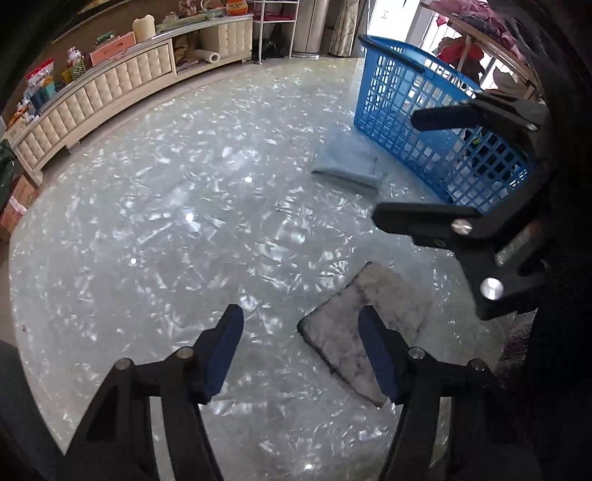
Q: Between the surface at (420, 252) and the surface at (322, 370), what's closest to the camera?
A: The surface at (322, 370)
Q: Please compare the surface at (162, 138) and the surface at (372, 256) and say which is nearer to the camera.
A: The surface at (372, 256)
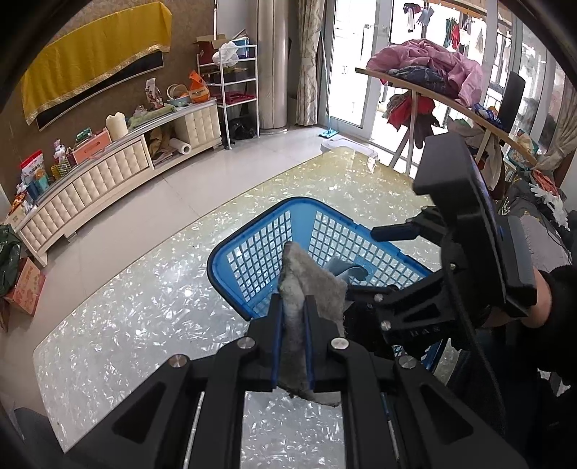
Q: Between the surface at (203, 346) and the surface at (120, 259), what's closest to the camera?
A: The surface at (203, 346)
Q: Please compare the surface at (171, 270) and the surface at (143, 214) and say which is nearer to the camera.
A: The surface at (171, 270)
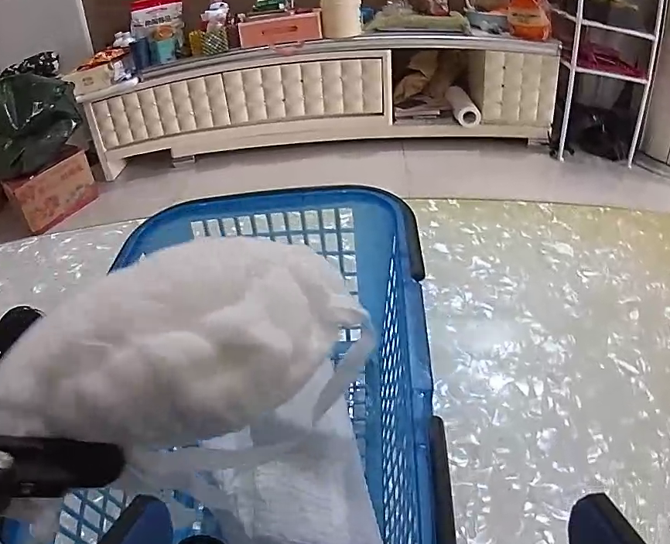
Q: Between the surface at (555, 18) and the surface at (545, 140), what's closest to the camera?
A: The surface at (555, 18)
Q: Please compare the surface at (658, 116) and the surface at (632, 469) and say which is nearer to the camera.
A: The surface at (632, 469)
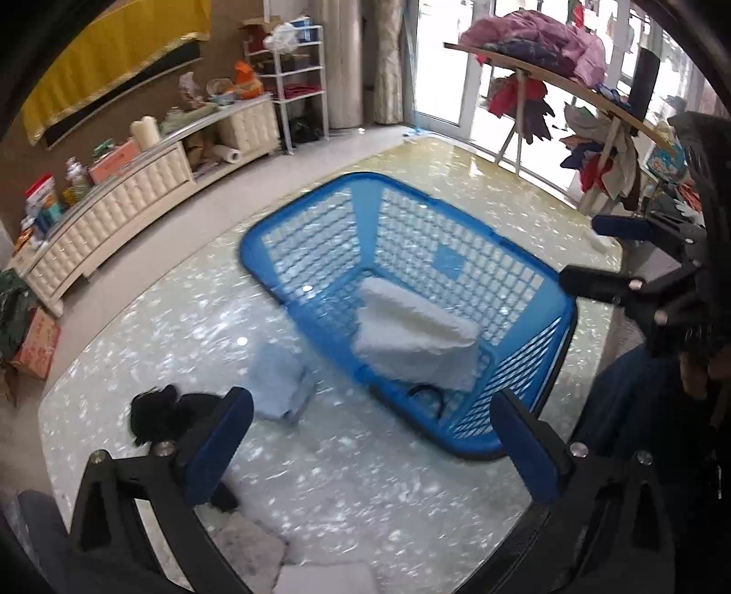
Q: Between the surface at (395, 113) and the surface at (161, 219), what's closest to the camera?
A: The surface at (161, 219)
